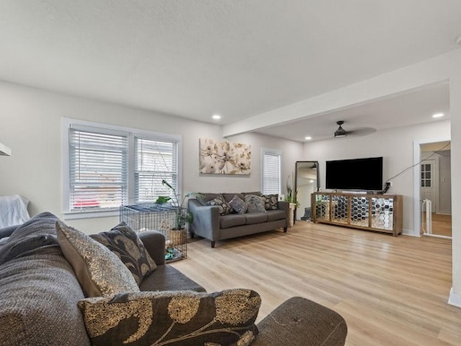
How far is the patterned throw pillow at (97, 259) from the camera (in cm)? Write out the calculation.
Edges: (60, 221), (100, 296)
Real size ≈ 31.4 cm
Apparent size = √((100 - 60)² + (296 - 221)²) = 85 px
Focal length ≈ 220 px
Depth = focal length × real size / apparent size = 220 × 31.4 / 85 = 81.3 cm
